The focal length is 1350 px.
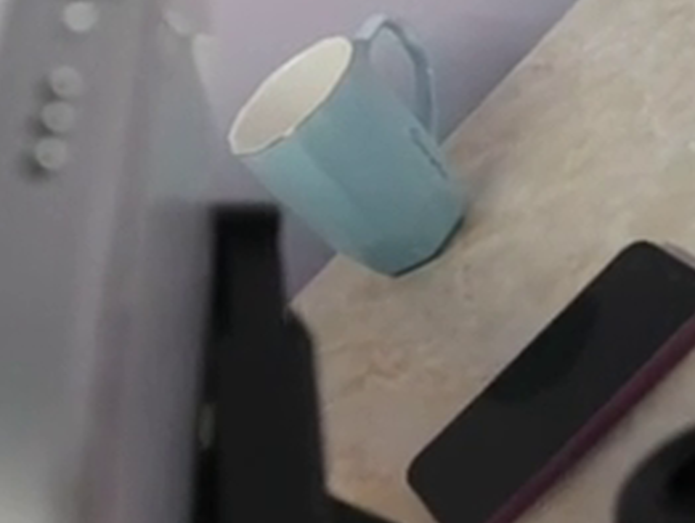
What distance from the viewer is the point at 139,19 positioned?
0.205ft

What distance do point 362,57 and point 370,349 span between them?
0.484 feet

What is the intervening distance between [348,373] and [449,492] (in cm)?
14.7

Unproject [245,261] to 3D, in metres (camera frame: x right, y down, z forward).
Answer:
(-0.009, 0.000, 0.122)

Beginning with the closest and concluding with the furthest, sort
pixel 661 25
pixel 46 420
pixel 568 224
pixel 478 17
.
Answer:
1. pixel 46 420
2. pixel 568 224
3. pixel 661 25
4. pixel 478 17

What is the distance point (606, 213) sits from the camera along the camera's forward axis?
0.636 metres

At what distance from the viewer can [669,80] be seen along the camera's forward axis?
67.7cm

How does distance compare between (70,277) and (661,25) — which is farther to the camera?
(661,25)

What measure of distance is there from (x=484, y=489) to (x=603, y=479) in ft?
0.172

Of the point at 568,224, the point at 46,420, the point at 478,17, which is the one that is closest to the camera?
the point at 46,420

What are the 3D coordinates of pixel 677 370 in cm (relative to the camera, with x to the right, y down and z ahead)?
(13.0, 4.2, 52.9)

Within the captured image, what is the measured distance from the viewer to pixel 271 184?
2.244ft

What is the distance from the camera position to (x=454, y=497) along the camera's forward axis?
0.551 metres

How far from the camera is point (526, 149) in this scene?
72.6 centimetres

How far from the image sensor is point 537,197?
0.687 meters

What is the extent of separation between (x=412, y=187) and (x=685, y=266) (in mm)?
179

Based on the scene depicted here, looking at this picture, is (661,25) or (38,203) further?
(661,25)

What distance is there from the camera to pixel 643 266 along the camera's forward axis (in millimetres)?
570

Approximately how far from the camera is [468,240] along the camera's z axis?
0.702m

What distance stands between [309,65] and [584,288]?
0.656 feet

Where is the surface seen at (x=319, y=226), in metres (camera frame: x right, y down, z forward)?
(-0.014, -0.018, 0.701)

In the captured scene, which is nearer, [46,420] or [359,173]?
[46,420]

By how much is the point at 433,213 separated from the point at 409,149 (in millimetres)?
38
